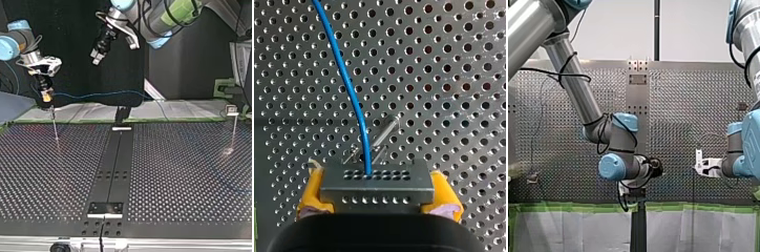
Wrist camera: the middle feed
(1) closer to camera: the connector at <375, 184> or the point at <369, 134>?
Solution: The connector at <375, 184>
(2) closer to camera: the point at <378, 191> or the point at <263, 19>?
Solution: The point at <378, 191>
(3) depth from camera for the point at <273, 151>
Solution: ~41.8 centimetres
(4) Quick one: depth of the point at <265, 31>?
Solution: ~38.0 centimetres
